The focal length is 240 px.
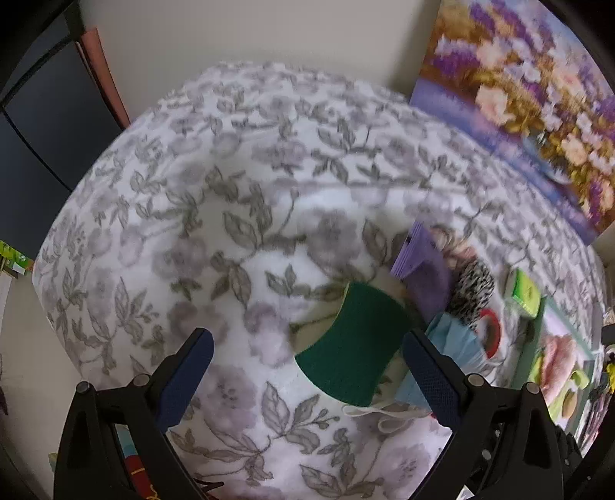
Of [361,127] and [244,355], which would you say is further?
[361,127]

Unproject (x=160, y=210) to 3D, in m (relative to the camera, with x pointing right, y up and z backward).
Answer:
(-0.187, 0.069, -0.255)

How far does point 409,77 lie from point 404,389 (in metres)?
0.543

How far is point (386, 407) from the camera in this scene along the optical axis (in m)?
0.187

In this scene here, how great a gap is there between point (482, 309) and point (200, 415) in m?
0.316

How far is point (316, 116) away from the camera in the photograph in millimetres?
319

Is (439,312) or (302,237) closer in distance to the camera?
(439,312)

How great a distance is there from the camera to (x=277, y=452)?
6.68 inches

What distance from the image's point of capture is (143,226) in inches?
9.74

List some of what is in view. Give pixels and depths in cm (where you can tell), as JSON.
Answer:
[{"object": "sponge", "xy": [354, 342], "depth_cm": 18.1}, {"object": "dark cabinet", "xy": [42, 115]}]

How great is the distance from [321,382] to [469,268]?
0.579 ft

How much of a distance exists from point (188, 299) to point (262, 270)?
84 millimetres

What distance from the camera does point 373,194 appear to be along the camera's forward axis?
251mm

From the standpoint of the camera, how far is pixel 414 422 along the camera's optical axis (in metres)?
0.180

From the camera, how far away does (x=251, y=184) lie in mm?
252

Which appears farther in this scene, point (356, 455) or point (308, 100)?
point (308, 100)

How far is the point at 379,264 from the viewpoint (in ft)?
0.775

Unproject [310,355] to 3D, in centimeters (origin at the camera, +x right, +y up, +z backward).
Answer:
(0.3, -7.2, -17.7)
